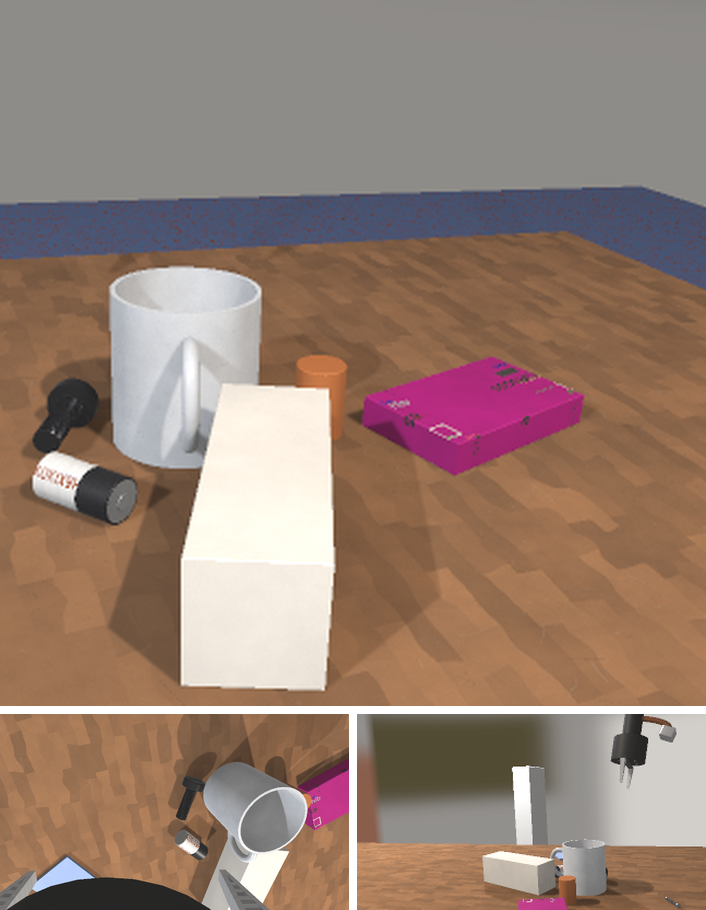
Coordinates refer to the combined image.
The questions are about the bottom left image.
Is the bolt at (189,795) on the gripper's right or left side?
right
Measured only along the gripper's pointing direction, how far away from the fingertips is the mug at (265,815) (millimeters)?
218 mm
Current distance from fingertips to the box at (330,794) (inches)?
15.7 in
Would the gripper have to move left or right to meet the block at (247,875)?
right
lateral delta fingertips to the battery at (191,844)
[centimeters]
7.6 cm right
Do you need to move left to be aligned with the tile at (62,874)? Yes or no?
yes
